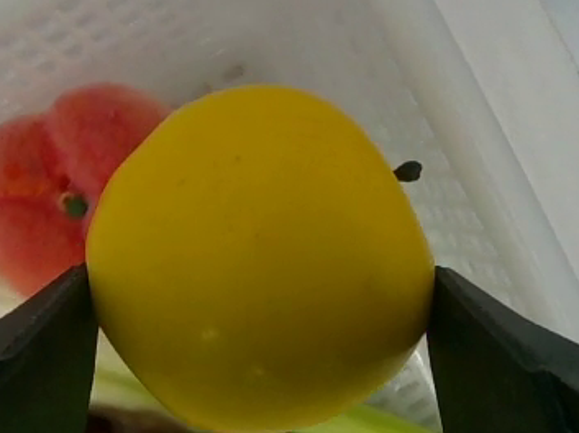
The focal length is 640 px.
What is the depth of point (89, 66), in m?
0.22
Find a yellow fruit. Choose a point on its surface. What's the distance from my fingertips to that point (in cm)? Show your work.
Where the fingertips would meet: pixel (264, 284), depth ≈ 14.9 cm
Yellow fruit: pixel (259, 263), depth ≈ 11.9 cm
Forward = object depth - fingertip depth = 11.9 - 14.9 = -3.0 cm
Right of the fingertips ≈ -0.1 cm
Down from the fingertips ≈ -0.8 cm
Total distance = √(forward² + right² + down²) = √((-3.0)² + (-0.1)² + (-0.8)²) = 3.1 cm
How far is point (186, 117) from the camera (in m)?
0.13
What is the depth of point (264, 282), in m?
0.12
